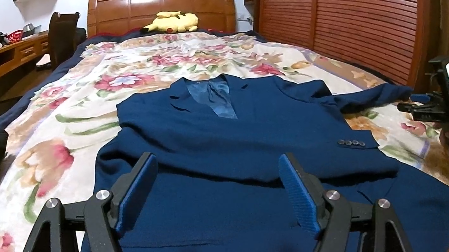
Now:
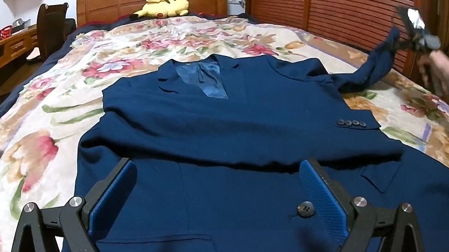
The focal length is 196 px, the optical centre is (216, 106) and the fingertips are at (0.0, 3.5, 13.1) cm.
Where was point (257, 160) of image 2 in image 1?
[264, 177]
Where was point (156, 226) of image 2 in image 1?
[172, 232]
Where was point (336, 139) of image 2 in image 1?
[336, 157]
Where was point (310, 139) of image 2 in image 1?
[312, 158]
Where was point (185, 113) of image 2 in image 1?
[198, 131]
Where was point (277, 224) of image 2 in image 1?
[280, 232]
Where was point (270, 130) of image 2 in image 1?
[275, 150]
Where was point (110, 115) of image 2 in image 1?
[127, 130]
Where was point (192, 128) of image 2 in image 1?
[204, 145]
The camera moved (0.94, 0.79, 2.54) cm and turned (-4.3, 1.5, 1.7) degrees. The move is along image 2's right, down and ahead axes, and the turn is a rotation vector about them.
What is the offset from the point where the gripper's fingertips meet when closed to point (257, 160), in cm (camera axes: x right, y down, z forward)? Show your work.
Same point in image 1: (264, 177)
Lens distortion: small
Without the rotation = (264, 177) rotated by (4.3, -1.5, -1.7) degrees = (259, 159)
Parallax in x = 259 - 257 = 2 px, too small to triangulate
Depth by eye ≈ 21.4 cm
Right of the camera ≈ 4.8 cm
Down from the camera ≈ 6.2 cm
From the fingertips = (right, down, depth) - fingertips = (4.8, 6.2, 21.4) - (0.0, 3.5, 13.1) = (4.8, 2.7, 8.3) cm
Would the fingertips close on that exact spot? no
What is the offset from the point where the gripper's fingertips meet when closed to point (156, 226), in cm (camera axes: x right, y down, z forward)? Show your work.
Same point in image 1: (172, 232)
Lens distortion: too large to triangulate
Depth by eye ≈ 14.4 cm
Right of the camera ≈ -5.3 cm
Down from the camera ≈ 10.6 cm
From the fingertips = (right, down, depth) - fingertips = (-5.3, 10.6, 14.4) - (0.0, 3.5, 13.1) = (-5.3, 7.1, 1.3) cm
Would the fingertips close on that exact spot? no
